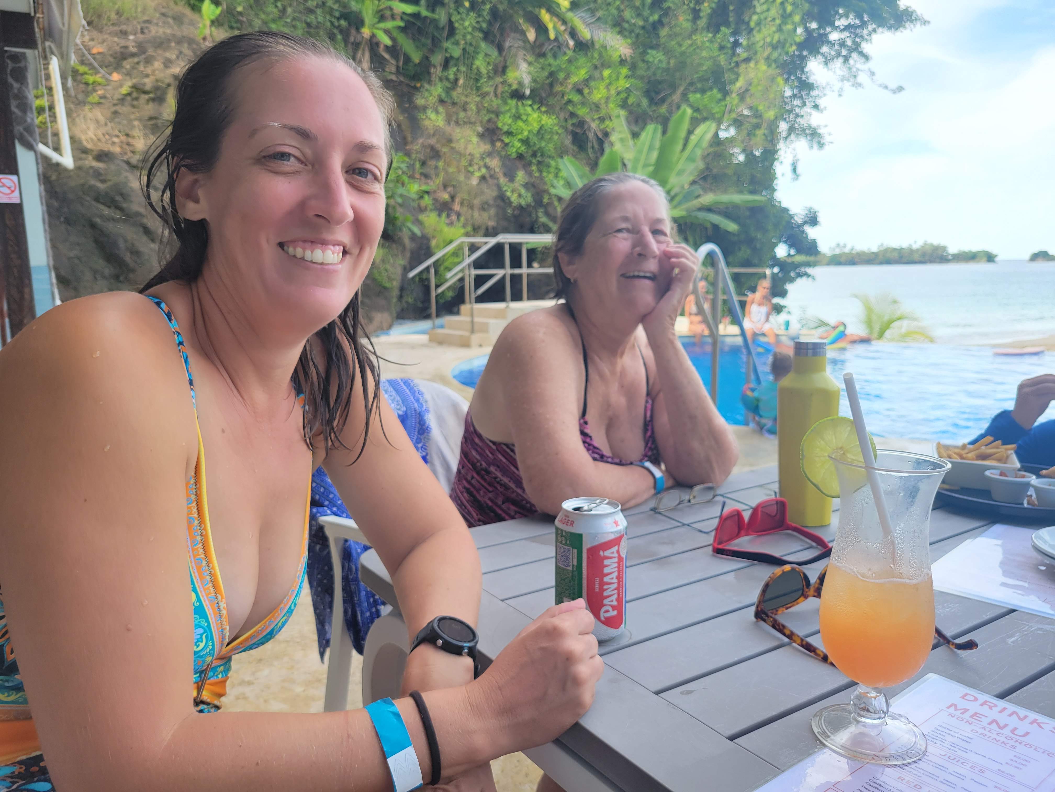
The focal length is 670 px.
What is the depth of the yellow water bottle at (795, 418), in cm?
109.7
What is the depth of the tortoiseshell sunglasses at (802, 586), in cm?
80.0
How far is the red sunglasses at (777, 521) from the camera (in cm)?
103.0
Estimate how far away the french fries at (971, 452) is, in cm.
123.0
